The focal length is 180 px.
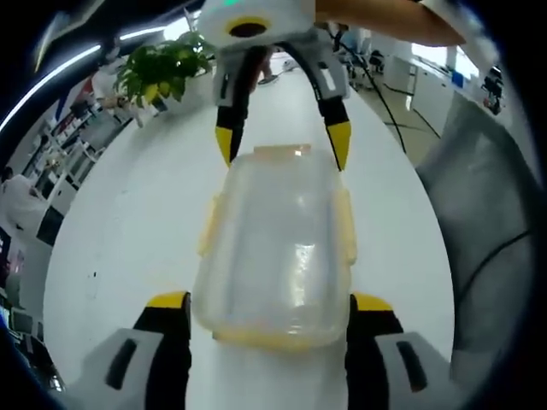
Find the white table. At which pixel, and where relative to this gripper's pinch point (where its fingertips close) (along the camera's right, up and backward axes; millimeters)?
(129, 222), offset (-266, 30, -144)

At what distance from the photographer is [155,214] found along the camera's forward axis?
0.26 meters

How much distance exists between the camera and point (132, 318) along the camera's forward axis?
16.7 cm

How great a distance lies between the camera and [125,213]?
0.941 feet

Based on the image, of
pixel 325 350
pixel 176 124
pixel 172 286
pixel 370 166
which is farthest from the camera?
pixel 176 124

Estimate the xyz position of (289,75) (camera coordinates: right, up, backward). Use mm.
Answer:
(78, 547, -569)

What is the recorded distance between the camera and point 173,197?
0.28 m

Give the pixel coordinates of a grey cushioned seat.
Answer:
(487, 222)

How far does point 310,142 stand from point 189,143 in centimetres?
27.3

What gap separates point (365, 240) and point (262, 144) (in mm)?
232

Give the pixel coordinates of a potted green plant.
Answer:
[161, 73]

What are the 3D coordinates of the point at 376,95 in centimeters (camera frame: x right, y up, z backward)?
(166.2, 181.8, -200.4)

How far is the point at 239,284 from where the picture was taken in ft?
0.42

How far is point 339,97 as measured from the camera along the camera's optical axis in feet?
0.39

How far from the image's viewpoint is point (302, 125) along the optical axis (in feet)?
1.07

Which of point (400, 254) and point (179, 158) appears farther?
point (179, 158)

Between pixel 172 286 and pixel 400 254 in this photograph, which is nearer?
pixel 400 254

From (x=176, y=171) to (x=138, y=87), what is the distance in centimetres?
38.0

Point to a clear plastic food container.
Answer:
[273, 247]

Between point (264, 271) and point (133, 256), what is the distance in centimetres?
23.7

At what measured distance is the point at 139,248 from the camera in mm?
230
